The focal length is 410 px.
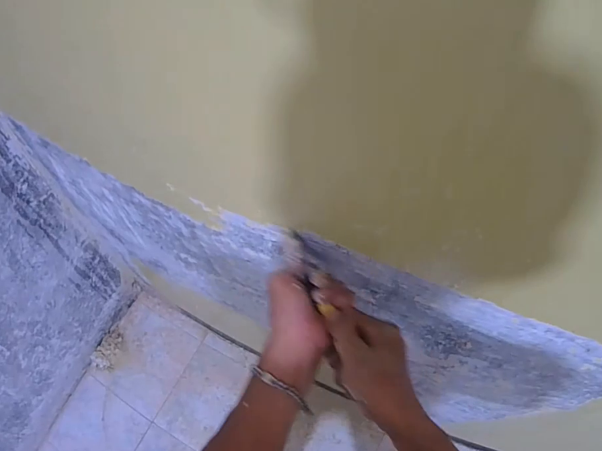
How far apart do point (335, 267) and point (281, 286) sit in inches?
3.57

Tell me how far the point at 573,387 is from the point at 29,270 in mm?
1403

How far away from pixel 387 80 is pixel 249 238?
14.22 inches

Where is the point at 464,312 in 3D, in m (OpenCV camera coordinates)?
(0.182, 0.099, 0.423)

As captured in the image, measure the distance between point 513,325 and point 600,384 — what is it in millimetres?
208

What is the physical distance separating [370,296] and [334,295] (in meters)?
0.094

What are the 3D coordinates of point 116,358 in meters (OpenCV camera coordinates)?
(-0.790, 0.580, 1.549)

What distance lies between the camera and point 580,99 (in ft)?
0.530

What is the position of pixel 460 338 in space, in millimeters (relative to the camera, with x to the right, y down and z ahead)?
(206, 150, 489)

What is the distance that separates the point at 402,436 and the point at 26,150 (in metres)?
1.084

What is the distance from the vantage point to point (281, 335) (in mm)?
397

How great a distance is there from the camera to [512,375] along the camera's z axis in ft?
1.701

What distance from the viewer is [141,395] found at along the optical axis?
4.927 feet

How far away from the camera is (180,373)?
1535 millimetres

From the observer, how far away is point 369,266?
44.4 cm

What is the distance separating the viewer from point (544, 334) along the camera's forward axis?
376mm

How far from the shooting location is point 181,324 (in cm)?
162.3

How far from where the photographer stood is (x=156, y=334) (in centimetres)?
160.2
